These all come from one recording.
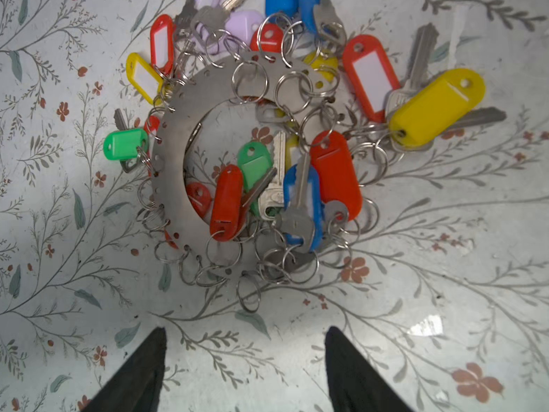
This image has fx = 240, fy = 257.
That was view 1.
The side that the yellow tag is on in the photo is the left.
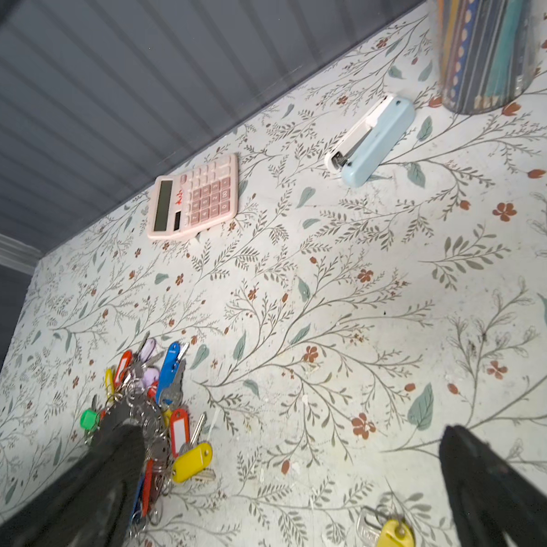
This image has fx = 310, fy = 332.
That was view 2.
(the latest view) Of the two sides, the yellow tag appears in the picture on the right.
